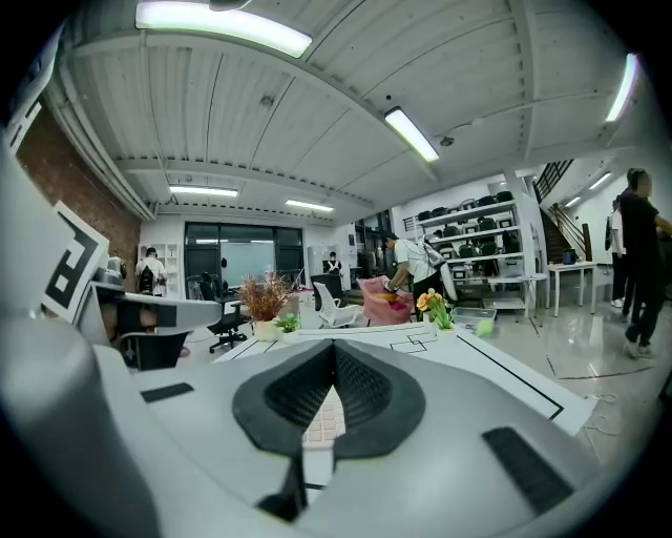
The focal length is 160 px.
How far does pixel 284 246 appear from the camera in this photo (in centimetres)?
471.2

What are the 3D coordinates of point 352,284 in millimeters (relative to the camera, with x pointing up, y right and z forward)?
(-675, 560, 5253)

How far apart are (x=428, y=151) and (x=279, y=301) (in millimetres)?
2466

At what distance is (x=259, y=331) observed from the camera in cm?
51.3

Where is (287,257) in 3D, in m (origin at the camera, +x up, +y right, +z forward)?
(0.190, -1.494, 4.765)

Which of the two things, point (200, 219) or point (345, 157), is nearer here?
point (345, 157)

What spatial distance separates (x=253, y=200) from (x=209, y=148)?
1.836 metres

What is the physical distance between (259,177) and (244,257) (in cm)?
245.9

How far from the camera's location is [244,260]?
402.6cm

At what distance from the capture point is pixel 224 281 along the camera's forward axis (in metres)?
3.644

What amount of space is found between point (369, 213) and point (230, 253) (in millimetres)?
4009

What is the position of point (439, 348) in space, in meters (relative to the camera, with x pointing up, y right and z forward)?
(-0.236, 0.290, 0.366)

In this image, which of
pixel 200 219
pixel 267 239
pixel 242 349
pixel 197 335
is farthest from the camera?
pixel 267 239

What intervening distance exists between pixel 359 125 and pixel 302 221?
3.457m

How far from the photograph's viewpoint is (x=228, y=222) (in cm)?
377.7

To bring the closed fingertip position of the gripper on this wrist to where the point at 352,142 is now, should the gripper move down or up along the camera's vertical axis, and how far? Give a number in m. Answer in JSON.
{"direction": "up", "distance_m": 1.808}

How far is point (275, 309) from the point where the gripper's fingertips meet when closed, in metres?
0.488

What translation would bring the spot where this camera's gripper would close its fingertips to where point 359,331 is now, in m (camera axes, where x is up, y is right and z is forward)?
(-0.207, 0.100, 0.472)

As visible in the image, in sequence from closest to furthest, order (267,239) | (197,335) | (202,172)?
(202,172) < (197,335) < (267,239)

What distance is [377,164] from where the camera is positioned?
8.199 feet

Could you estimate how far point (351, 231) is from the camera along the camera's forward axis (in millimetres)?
5407

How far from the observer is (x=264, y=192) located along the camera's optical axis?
3134mm

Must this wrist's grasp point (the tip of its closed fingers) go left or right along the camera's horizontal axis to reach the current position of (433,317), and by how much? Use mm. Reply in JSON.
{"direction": "right", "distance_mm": 311}

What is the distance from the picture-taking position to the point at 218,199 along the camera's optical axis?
2.999 m

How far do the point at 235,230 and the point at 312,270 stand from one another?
249.0 centimetres

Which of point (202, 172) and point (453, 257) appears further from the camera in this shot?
point (453, 257)
